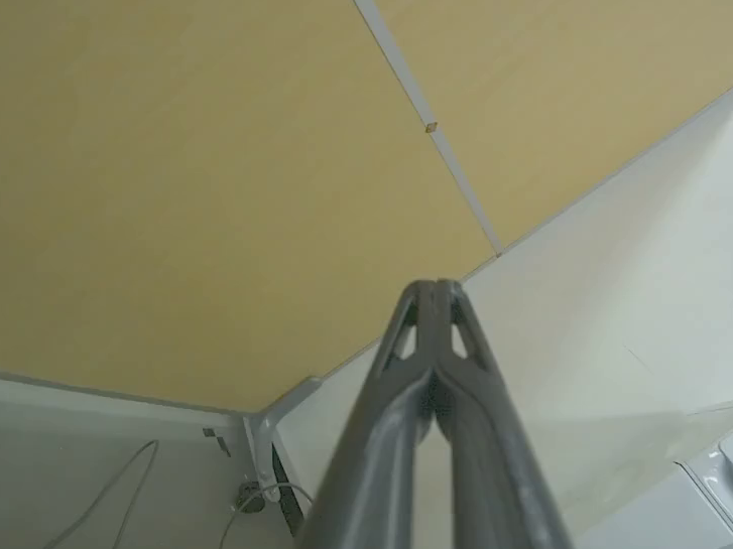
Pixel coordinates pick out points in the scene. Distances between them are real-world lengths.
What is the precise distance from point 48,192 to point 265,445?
819 mm

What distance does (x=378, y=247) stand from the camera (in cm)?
84.2

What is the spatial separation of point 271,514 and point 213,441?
0.200m

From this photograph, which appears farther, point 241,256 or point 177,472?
point 177,472

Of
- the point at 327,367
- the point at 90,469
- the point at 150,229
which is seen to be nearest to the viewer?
the point at 150,229

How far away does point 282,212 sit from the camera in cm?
69.2

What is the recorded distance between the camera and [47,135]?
51.6 cm

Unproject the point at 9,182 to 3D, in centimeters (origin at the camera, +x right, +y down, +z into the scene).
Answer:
(-35.8, -9.3, 54.2)

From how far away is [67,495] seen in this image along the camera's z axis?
79.1 cm

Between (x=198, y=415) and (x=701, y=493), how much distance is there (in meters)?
0.917

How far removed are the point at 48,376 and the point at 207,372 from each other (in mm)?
239

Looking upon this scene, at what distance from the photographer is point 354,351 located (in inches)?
42.99

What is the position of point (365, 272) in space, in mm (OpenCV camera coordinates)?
(-1, -3, 883)

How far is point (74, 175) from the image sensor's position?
1.833 feet

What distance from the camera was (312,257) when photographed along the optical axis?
0.789 metres

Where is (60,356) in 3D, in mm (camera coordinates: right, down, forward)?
(-427, 115, 757)

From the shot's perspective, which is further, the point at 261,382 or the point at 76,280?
the point at 261,382

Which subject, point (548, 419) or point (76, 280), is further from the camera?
point (548, 419)

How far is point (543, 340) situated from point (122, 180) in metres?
0.813

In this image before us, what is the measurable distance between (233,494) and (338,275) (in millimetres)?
539

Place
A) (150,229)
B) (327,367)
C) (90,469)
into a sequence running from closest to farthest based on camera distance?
1. (150,229)
2. (90,469)
3. (327,367)

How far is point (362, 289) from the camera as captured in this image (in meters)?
0.919

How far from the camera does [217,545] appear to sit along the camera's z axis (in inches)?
36.96
